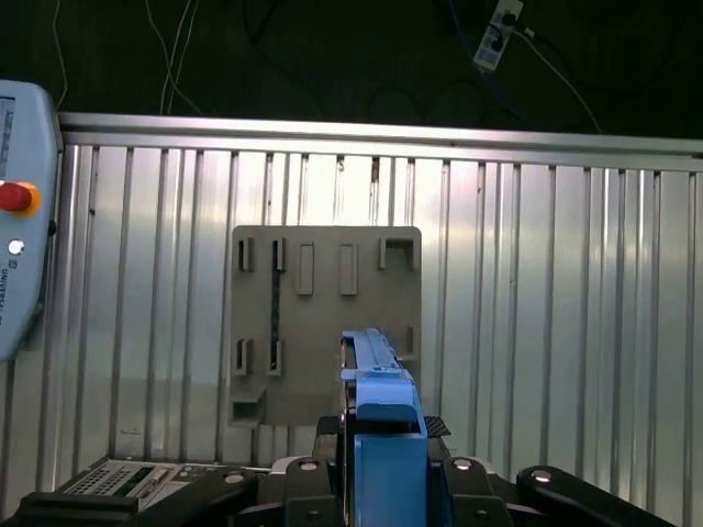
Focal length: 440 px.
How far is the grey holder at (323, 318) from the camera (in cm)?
47.5
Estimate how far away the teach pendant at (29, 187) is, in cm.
46.2
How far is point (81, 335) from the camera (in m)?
0.485
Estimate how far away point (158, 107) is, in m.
1.357
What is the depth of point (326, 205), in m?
0.489
